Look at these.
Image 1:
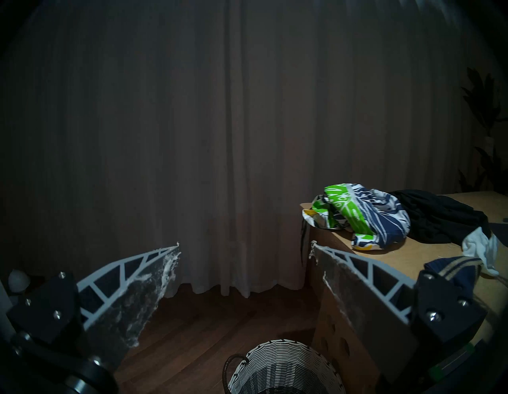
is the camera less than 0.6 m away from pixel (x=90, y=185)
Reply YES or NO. NO
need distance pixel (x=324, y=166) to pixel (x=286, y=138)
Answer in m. 0.26 m
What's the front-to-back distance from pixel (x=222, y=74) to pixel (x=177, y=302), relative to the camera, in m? 0.26 m
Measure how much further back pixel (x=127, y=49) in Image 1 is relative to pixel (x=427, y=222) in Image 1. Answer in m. 0.43 m
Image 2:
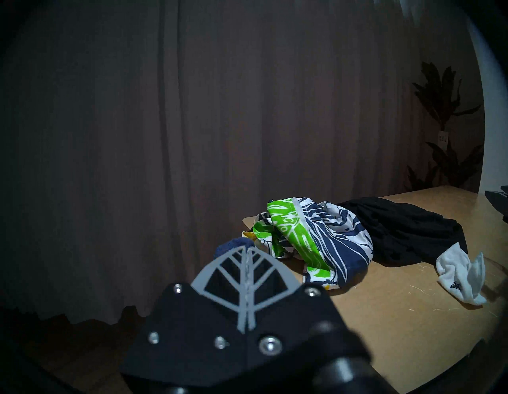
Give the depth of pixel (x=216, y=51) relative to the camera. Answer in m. 0.82 m
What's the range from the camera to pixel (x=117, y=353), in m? 0.76 m
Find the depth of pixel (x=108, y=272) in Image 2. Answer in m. 0.90 m
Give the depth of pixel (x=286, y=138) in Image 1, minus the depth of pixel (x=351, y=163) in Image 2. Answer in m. -0.29 m
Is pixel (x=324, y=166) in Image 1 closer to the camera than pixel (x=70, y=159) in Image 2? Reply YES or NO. NO
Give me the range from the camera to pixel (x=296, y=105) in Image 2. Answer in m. 1.03 m
